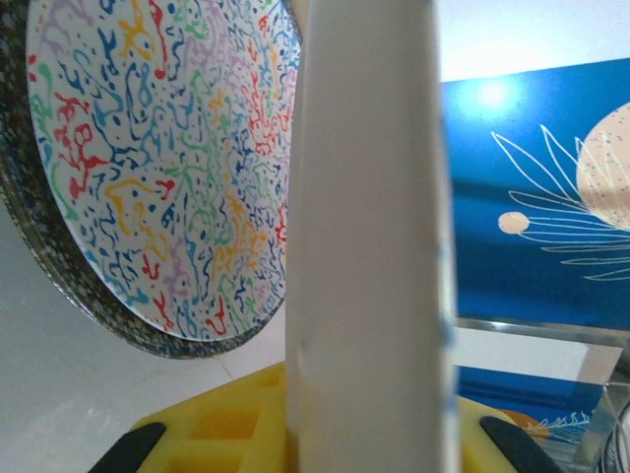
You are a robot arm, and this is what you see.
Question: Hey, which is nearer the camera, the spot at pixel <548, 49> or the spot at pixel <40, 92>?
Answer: The spot at pixel <40, 92>, I think.

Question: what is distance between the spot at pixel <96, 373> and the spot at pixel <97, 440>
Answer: Around 34mm, point to point.

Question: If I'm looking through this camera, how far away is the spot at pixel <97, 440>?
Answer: It's about 191mm away.

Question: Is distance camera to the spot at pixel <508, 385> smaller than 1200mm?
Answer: Yes.

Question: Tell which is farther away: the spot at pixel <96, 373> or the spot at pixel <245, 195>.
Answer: It's the spot at pixel <245, 195>.

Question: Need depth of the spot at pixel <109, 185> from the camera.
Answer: That's 166mm.

